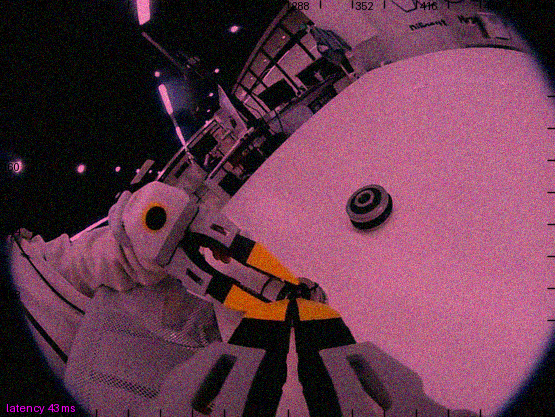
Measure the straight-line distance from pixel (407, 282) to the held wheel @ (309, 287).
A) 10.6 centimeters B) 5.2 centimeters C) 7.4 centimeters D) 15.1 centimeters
C)
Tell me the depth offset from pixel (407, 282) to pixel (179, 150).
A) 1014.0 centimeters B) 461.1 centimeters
B)
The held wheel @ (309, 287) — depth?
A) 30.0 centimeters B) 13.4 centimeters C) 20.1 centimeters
B)
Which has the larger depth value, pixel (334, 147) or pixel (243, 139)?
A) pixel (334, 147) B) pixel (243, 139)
B)
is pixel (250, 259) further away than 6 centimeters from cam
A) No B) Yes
B)
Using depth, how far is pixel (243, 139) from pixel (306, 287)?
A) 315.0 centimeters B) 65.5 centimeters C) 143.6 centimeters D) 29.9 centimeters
B)
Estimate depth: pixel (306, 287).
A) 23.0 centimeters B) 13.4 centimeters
B)
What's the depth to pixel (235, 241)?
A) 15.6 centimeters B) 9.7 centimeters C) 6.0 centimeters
A)
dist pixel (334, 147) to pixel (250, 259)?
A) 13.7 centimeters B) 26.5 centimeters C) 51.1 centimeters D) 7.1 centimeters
B)
